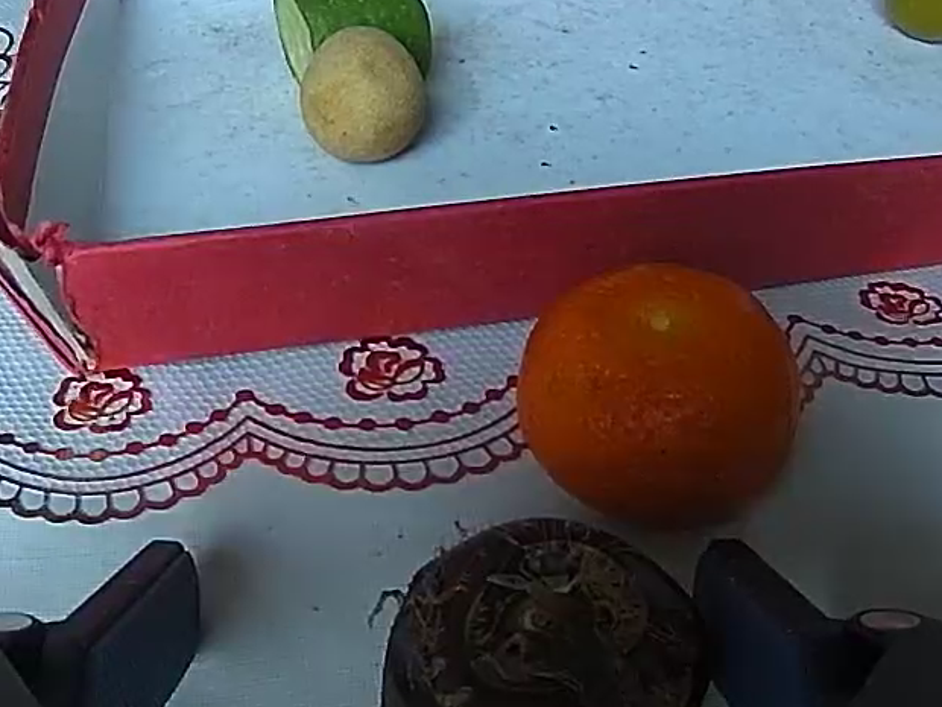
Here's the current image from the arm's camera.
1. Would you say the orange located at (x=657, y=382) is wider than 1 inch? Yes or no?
Yes.
